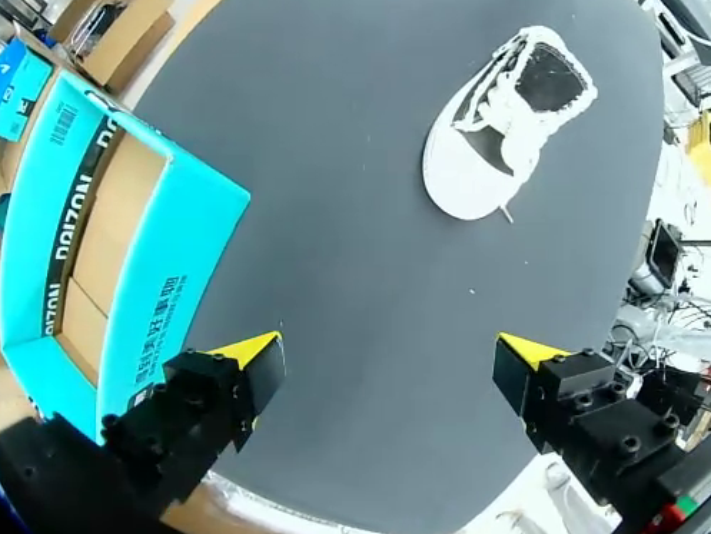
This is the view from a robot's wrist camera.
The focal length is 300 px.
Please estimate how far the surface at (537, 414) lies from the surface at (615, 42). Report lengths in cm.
roughly 60.3 centimetres

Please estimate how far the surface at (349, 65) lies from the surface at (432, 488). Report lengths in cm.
roughly 52.8 centimetres

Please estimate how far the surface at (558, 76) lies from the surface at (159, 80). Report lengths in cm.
roughly 44.8 centimetres

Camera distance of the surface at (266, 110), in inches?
10.9 inches or so.

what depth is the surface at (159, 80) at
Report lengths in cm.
27.3 centimetres from the camera.

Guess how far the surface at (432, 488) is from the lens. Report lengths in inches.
12.4 inches, roughly.

